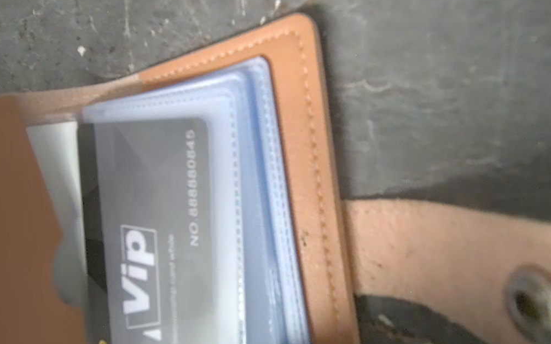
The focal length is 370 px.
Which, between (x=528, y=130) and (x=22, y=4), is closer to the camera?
(x=528, y=130)

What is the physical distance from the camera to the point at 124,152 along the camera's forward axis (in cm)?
11.0

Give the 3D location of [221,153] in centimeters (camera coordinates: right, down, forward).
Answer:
(-1.4, -0.4, 9.3)

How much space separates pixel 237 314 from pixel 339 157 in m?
0.046

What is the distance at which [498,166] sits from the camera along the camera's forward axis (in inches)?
2.86

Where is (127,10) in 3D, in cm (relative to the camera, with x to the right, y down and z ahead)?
(-4.5, -4.6, 11.7)

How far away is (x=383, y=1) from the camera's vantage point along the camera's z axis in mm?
80

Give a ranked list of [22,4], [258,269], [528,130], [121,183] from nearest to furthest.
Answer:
[528,130] → [258,269] → [121,183] → [22,4]

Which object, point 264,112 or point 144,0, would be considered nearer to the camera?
point 264,112

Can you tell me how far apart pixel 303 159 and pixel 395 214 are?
24mm

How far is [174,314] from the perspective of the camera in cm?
10.5

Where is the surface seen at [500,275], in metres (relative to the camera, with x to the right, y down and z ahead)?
(0.047, 0.020, 0.074)

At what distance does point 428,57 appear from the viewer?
77 mm

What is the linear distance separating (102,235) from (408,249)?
0.302 feet

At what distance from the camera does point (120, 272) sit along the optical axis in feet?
0.375

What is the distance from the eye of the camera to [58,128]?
0.118 meters

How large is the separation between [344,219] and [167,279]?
0.054 metres

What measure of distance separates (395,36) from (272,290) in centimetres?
6.2

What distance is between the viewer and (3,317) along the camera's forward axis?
0.104 metres

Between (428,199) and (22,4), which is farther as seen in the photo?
(22,4)

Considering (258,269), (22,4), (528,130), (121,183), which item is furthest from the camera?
(22,4)

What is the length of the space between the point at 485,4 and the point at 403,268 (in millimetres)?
54

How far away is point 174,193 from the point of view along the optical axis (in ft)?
0.332
